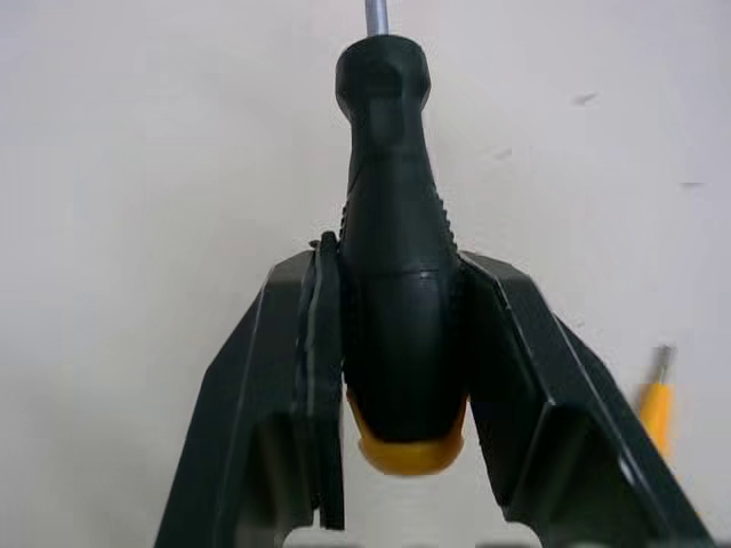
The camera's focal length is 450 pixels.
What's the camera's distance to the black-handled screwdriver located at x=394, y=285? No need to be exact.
Maybe 0.08 m.

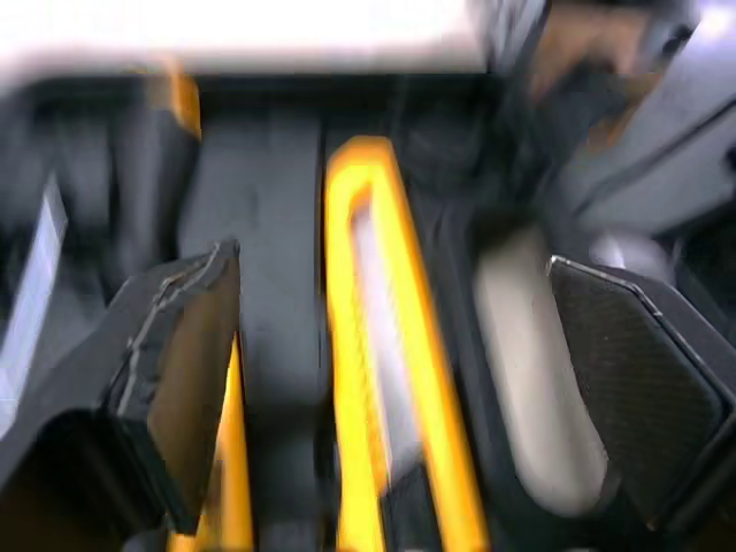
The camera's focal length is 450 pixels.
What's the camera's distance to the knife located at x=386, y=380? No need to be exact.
Maybe 0.13 m.

